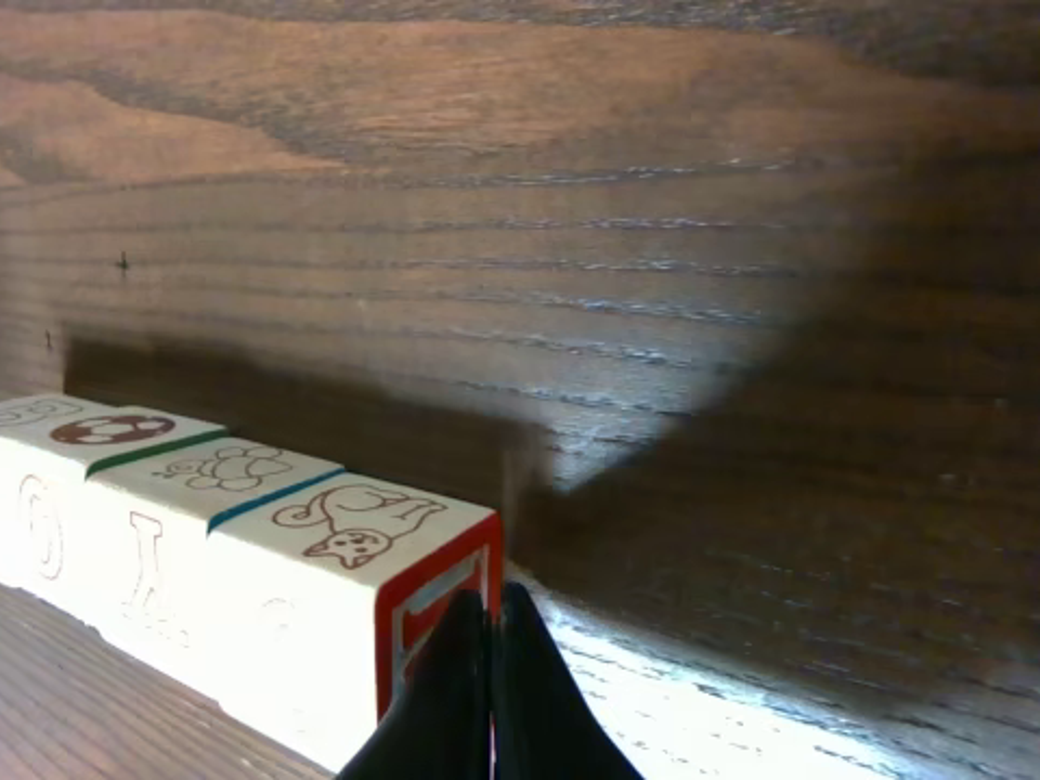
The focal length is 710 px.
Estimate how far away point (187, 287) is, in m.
0.134
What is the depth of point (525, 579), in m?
0.105
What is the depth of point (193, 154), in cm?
12.7
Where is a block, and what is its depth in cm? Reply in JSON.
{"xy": [341, 564], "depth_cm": 8.8}
